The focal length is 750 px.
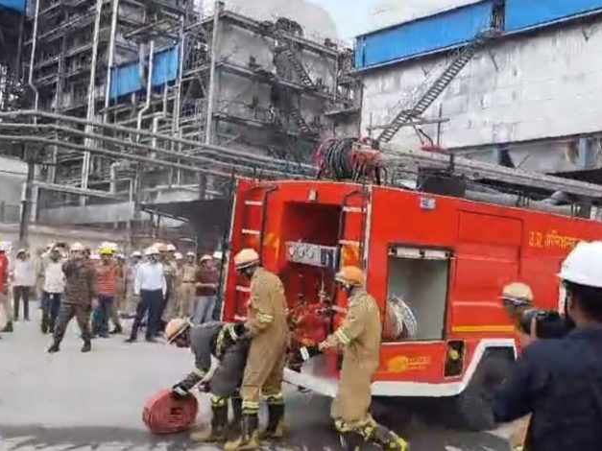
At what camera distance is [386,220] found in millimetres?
6370

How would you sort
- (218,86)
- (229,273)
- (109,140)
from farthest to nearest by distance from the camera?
(218,86)
(109,140)
(229,273)

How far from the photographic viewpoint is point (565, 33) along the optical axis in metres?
20.9

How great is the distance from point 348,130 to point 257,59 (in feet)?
18.2

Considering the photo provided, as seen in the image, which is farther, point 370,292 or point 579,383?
point 370,292

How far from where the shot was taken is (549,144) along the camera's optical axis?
20.2 m

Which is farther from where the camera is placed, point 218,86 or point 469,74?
point 218,86

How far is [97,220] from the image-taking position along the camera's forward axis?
30.8 meters

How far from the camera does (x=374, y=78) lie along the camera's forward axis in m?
27.5

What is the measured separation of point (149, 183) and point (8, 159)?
21.9 ft

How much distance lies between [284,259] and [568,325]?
481 centimetres

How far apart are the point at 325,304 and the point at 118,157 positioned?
578 centimetres

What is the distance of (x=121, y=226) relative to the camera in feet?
93.8

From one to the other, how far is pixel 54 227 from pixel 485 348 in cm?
1999

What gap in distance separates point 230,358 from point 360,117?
75.2 ft

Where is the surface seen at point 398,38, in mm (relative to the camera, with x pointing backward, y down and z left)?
(-26190, -6554, -3438)

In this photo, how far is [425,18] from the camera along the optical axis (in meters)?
25.0

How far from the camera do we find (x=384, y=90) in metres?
27.1

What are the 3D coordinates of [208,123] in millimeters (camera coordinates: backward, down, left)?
(-33465, -4570, 4117)

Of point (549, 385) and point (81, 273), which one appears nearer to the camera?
point (549, 385)

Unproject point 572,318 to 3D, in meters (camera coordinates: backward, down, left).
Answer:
(-2.44, 0.30, -0.89)

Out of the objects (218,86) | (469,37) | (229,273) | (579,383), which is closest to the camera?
(579,383)

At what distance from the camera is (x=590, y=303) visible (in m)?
2.35
